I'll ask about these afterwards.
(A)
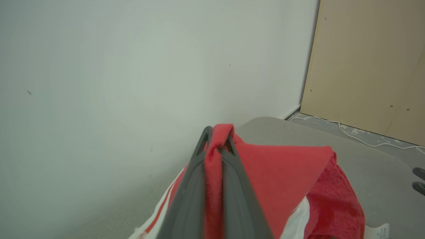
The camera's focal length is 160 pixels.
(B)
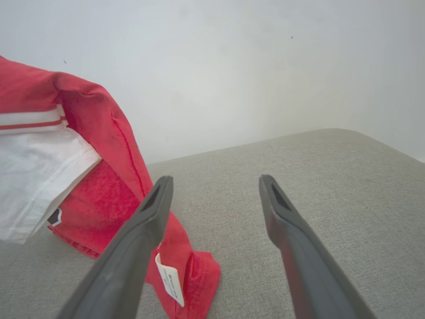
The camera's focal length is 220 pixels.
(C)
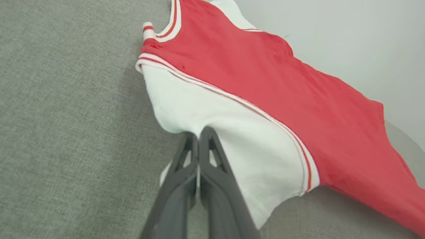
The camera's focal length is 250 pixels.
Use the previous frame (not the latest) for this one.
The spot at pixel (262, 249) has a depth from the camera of 21cm.
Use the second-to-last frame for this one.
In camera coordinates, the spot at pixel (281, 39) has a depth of 50cm.
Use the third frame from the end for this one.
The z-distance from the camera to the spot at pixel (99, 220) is 29cm.
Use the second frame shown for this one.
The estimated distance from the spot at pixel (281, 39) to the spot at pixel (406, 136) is 47cm.
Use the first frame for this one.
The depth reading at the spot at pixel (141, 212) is 30cm.
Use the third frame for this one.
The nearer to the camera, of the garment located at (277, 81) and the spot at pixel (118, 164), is the spot at pixel (118, 164).
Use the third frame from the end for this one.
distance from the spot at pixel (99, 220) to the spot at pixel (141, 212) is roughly 8cm
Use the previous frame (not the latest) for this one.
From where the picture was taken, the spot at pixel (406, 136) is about 60cm away.
